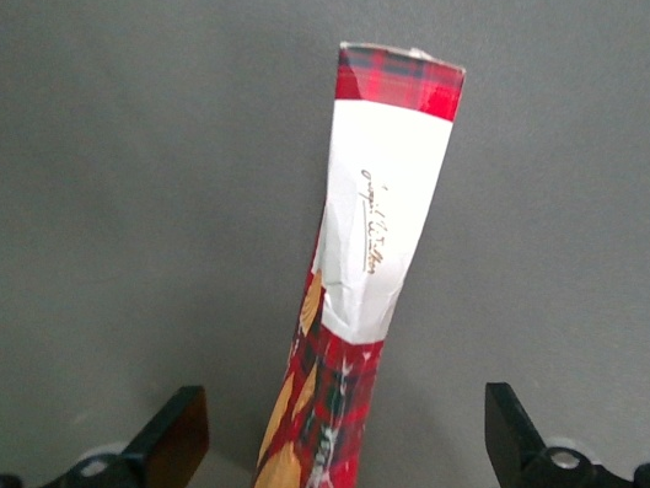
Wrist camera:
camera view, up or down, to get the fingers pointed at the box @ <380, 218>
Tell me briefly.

Shift up, then it points at the box @ <380, 218>.

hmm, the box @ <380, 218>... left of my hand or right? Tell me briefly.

Right, I think.

